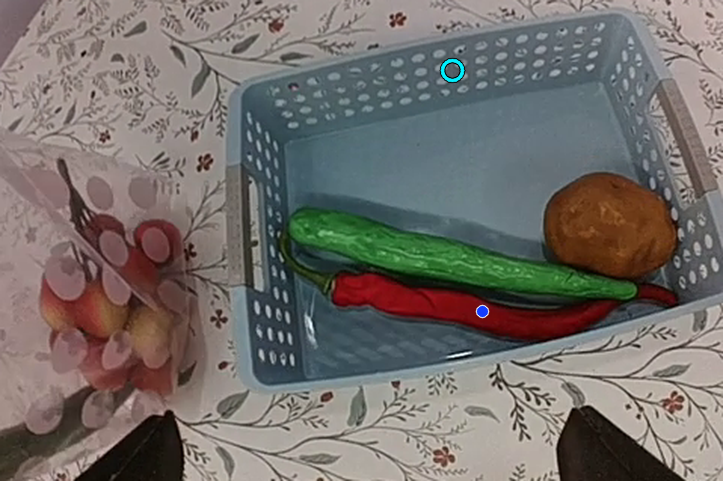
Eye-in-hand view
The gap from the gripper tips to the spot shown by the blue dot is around 23.9 cm.
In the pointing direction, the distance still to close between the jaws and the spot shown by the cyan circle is 29.5 cm.
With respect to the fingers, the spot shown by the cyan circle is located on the right.
